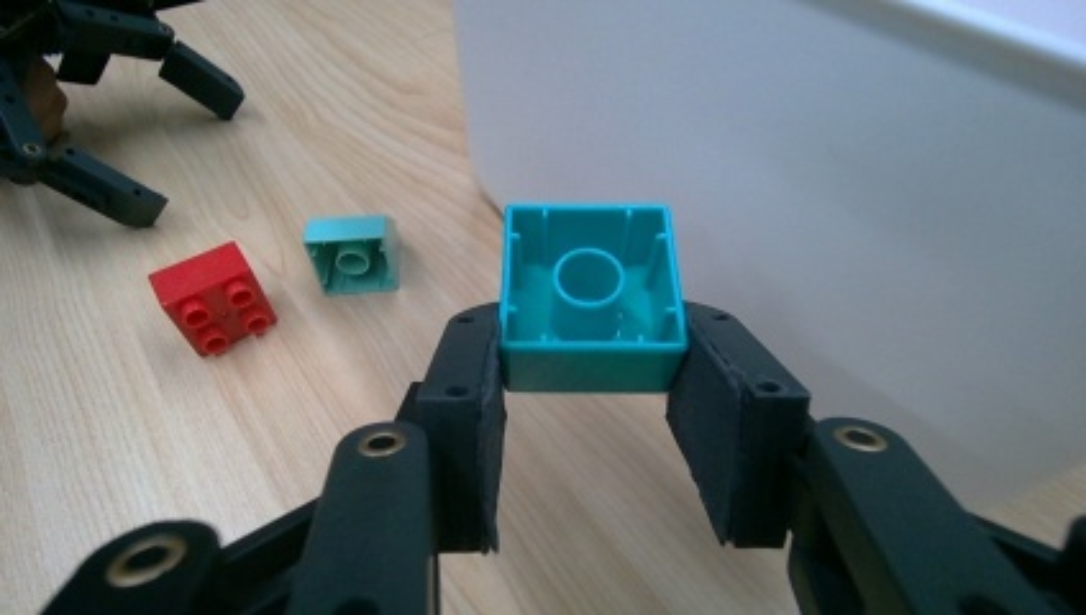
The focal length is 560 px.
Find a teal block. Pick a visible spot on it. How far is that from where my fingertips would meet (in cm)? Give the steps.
Where the fingertips would meet: at (586, 340), depth ≈ 11.2 cm
Teal block: at (590, 311), depth ≈ 9.3 cm
Ahead = object depth - fingertip depth = 9.3 - 11.2 = -1.9 cm
Right of the fingertips ≈ -0.1 cm
Down from the fingertips ≈ -0.6 cm
Distance = sqrt(ahead^2 + right^2 + down^2) = sqrt((-1.9)^2 + (-0.1)^2 + (-0.6)^2) = 2.0 cm
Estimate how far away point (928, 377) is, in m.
0.11
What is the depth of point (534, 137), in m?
0.20
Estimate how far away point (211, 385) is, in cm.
20.7
